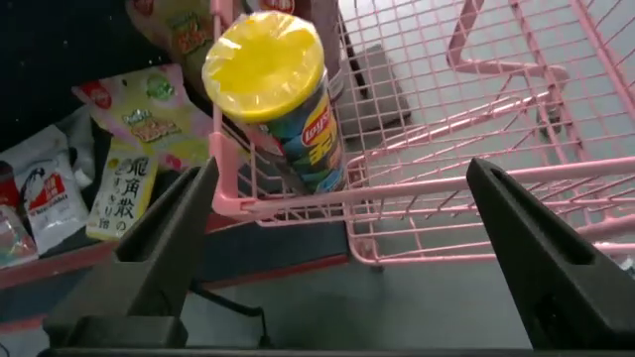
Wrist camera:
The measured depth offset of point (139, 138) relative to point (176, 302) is 370 mm.
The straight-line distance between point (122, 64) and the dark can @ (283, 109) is 559 mm.
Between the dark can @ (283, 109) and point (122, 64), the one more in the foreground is the dark can @ (283, 109).
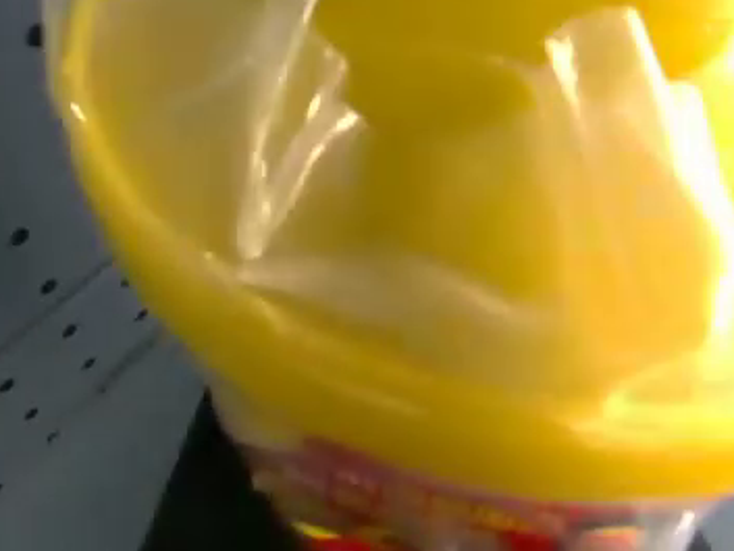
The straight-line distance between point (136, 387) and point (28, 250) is 78 mm.
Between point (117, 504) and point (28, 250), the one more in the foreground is point (28, 250).
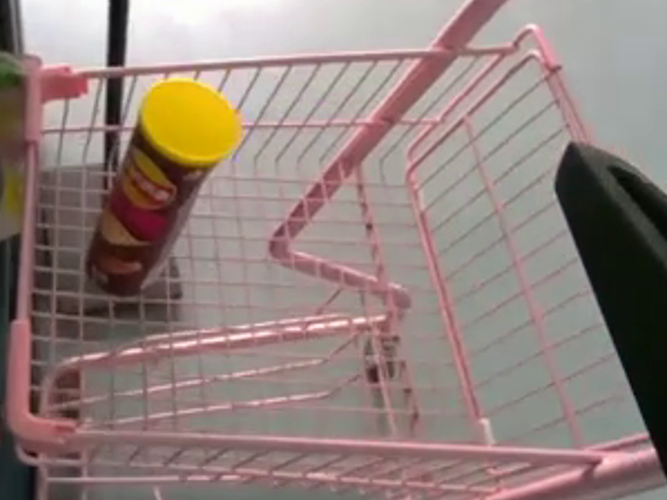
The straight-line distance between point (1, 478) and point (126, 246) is 574 mm.
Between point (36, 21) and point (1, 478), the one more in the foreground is point (1, 478).
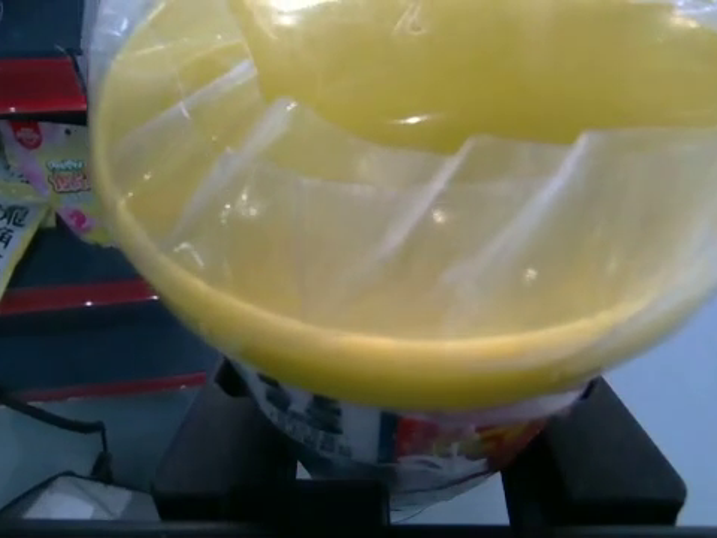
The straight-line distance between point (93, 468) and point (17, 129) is 758 mm.
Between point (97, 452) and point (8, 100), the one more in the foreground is point (8, 100).
